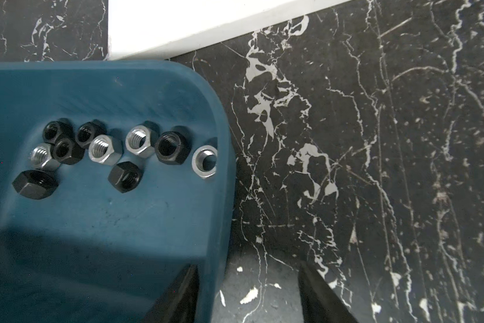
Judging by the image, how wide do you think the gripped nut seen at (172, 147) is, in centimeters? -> I'd estimate 2.7 cm.
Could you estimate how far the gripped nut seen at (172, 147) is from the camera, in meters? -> Close to 0.167 m.
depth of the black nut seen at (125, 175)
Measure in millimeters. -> Roughly 163 mm.
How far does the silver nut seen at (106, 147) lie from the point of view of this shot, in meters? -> About 0.178 m.
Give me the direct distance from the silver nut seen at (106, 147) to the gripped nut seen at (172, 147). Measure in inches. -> approx 2.6 in
